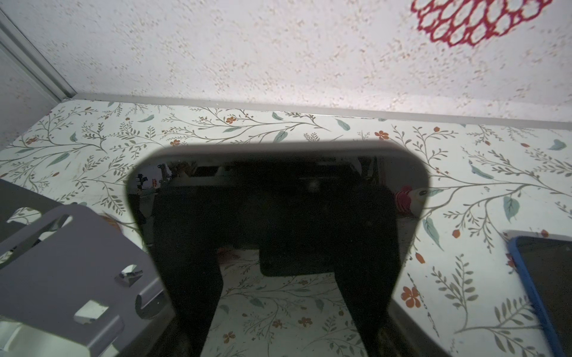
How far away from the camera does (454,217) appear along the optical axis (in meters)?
0.218

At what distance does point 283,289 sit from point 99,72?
1.706ft

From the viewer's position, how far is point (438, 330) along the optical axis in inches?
6.50

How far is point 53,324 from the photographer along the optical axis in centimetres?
12.0

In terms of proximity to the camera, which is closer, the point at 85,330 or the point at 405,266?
the point at 85,330

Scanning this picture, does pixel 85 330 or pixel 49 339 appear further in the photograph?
pixel 49 339

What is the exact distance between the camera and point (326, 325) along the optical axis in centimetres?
17.0

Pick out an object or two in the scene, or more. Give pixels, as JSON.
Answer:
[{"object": "dark phone", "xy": [278, 179]}]

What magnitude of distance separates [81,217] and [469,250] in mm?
318

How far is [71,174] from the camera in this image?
0.953ft

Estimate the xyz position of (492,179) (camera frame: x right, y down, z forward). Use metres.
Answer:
(0.250, 0.007, 0.240)

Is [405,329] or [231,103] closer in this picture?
[405,329]

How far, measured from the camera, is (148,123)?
1.124ft

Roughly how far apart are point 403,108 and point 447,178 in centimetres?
14.6

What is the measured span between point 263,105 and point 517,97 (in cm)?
40.2

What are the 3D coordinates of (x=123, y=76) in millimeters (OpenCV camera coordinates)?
(-322, -181, 399)

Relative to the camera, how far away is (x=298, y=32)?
0.291m

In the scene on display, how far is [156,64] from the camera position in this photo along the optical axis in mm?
366
